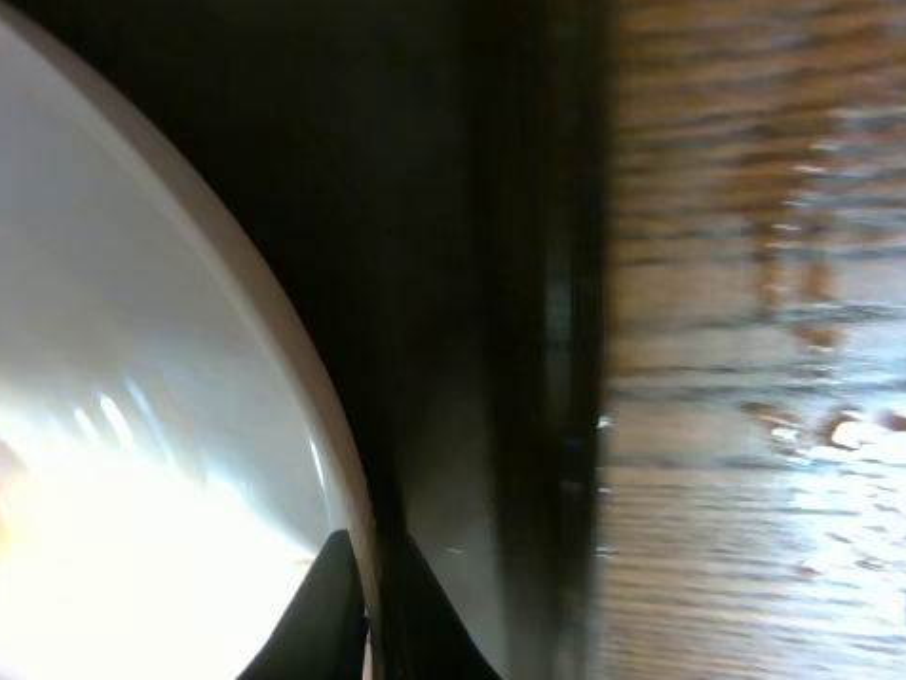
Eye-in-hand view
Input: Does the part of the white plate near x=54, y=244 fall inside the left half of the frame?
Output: yes
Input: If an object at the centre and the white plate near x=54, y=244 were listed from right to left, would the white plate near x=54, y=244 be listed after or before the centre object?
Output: after
